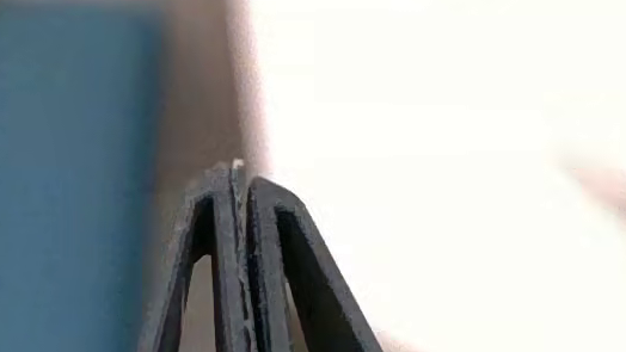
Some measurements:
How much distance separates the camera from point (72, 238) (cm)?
around 90.0 cm
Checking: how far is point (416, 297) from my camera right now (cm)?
around 50.9 cm
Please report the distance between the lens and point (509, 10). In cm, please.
around 94.3 cm
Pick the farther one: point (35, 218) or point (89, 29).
point (89, 29)
